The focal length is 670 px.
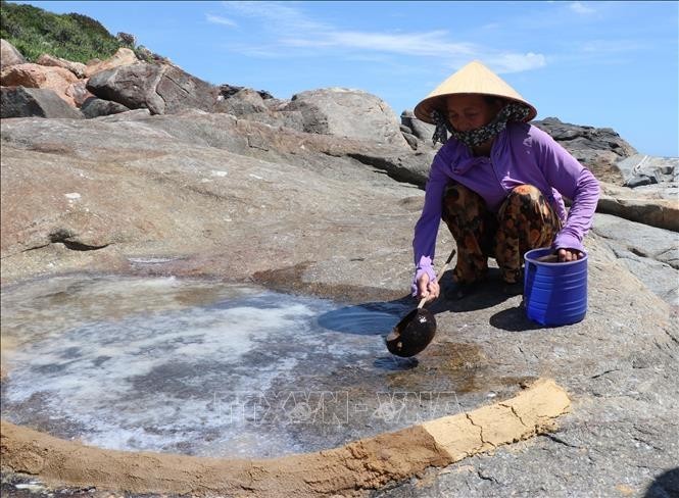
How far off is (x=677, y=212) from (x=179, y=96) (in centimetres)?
1034

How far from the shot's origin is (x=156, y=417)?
1698 mm

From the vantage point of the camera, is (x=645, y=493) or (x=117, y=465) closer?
(x=117, y=465)

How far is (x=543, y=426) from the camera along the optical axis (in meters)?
2.20

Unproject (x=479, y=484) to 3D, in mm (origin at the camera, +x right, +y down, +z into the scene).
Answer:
(409, 689, 1949)

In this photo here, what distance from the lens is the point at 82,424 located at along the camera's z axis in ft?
4.59

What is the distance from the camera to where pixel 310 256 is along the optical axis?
4.18 m

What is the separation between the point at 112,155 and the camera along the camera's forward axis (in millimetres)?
2262

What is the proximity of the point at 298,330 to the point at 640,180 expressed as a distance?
10.9 metres

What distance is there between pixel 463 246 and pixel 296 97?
12.0m

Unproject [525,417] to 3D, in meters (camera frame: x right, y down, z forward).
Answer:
(0.61, 0.56, 2.20)

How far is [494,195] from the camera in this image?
342 cm

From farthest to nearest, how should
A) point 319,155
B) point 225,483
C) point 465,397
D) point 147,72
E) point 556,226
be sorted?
point 147,72, point 319,155, point 556,226, point 465,397, point 225,483

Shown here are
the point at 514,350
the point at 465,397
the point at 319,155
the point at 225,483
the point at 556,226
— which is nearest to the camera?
the point at 225,483

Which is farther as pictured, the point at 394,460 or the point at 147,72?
the point at 147,72

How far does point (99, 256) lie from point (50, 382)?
32 cm

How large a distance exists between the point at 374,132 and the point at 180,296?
1220 cm

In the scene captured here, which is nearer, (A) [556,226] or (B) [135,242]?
(B) [135,242]

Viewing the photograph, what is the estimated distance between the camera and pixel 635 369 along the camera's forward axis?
2.65 m

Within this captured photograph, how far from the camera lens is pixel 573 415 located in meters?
2.28

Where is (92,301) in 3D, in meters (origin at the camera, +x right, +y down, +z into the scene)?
(-0.48, 0.10, 1.30)

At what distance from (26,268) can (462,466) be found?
140 centimetres

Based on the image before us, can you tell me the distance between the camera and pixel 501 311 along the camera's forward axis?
3287 millimetres
